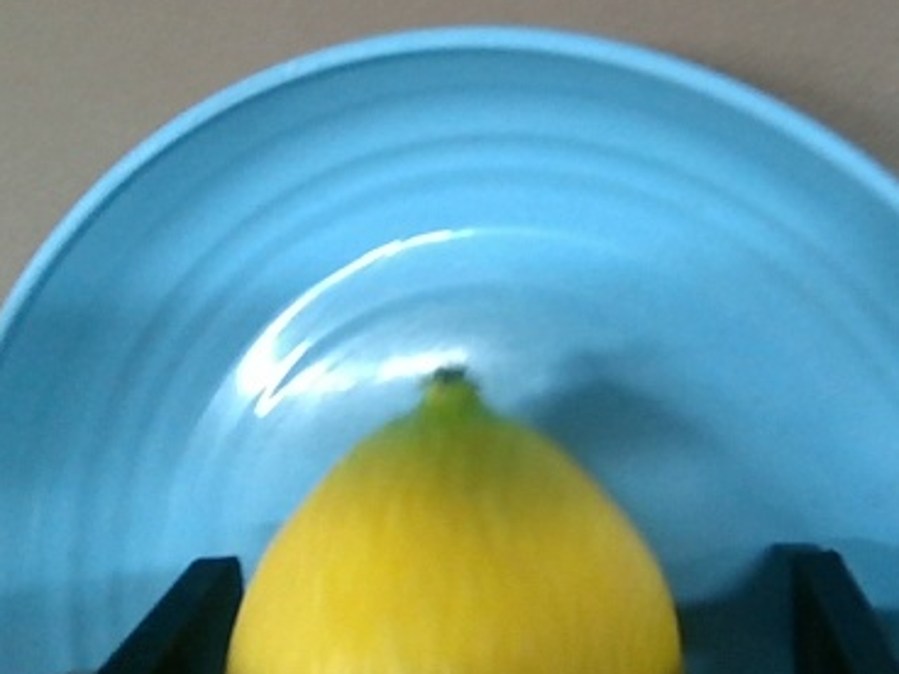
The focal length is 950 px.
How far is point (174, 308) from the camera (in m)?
0.165
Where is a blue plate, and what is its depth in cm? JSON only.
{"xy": [673, 274], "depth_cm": 14.8}
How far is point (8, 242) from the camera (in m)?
0.193
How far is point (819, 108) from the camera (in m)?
0.151
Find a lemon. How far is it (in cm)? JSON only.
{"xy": [458, 633], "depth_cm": 11.0}
